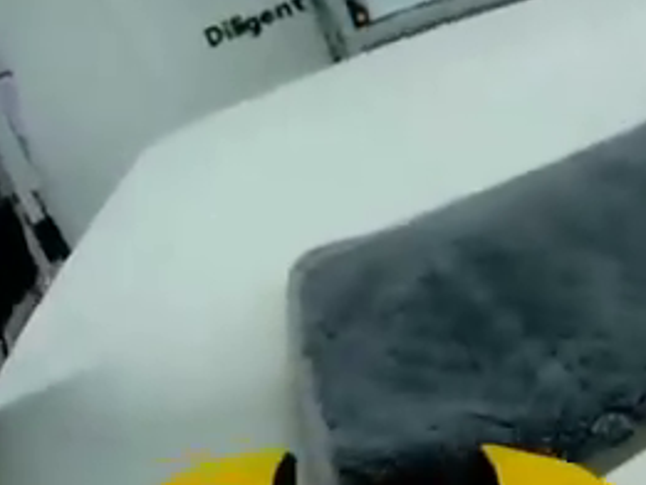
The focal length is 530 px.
In this image, the depth of the spot at pixel (70, 369) is roughly 30 cm.
From the camera's viewpoint, the closer of the spot at pixel (488, 325) and the spot at pixel (535, 362) is the spot at pixel (535, 362).
Going straight from the spot at pixel (610, 124) to the spot at pixel (488, 325) covers 22 cm.
Comparing the spot at pixel (392, 434) with the spot at pixel (610, 124), the nearer to the camera is the spot at pixel (392, 434).
The spot at pixel (120, 63) and the spot at pixel (535, 362) are 267 cm apart.
The estimated distance from the spot at pixel (35, 201) to the spot at pixel (392, 434) is 242 cm.
